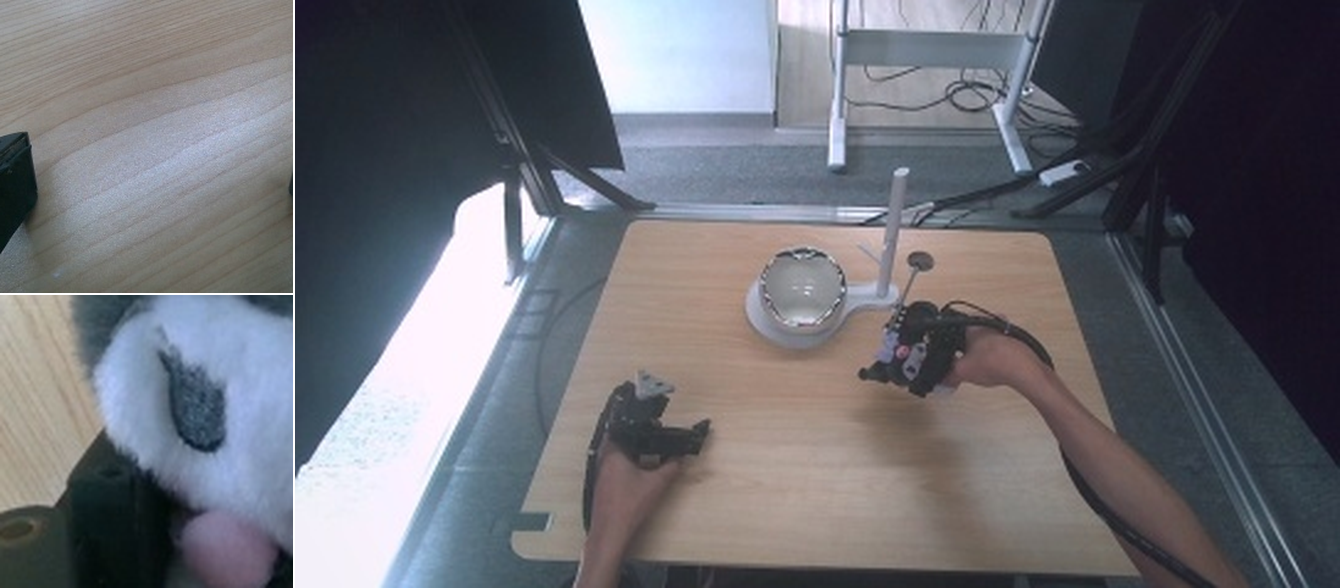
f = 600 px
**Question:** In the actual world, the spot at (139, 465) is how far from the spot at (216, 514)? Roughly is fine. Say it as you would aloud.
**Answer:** One centimetre.

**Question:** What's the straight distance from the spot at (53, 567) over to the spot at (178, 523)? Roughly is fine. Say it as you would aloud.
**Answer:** Two centimetres.

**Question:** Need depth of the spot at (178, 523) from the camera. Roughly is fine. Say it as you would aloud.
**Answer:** Eight centimetres.

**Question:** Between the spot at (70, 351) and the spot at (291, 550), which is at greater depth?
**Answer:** The spot at (70, 351).

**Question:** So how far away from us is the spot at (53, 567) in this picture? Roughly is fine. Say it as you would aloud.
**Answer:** Seven centimetres.

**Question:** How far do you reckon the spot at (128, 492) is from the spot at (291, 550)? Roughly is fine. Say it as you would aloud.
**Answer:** Two centimetres.

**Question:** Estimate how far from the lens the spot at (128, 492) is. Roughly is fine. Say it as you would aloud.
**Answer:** Eight centimetres.

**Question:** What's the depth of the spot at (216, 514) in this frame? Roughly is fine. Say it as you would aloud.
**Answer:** Seven centimetres.

